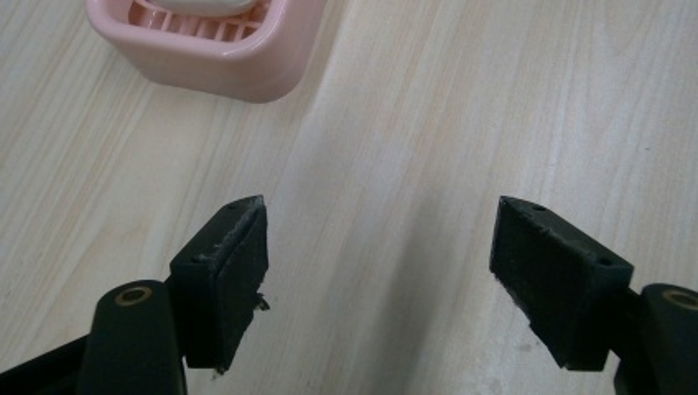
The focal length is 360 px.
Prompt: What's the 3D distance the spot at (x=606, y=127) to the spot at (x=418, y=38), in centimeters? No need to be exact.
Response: Approximately 9 cm.

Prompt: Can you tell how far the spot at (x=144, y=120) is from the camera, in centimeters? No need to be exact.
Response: Depth: 16 cm.

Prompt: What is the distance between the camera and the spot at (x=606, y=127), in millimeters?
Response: About 145 mm from the camera.

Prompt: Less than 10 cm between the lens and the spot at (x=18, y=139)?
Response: no

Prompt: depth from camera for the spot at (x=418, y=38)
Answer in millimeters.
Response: It's 160 mm away.

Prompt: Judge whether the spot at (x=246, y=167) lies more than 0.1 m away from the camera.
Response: yes

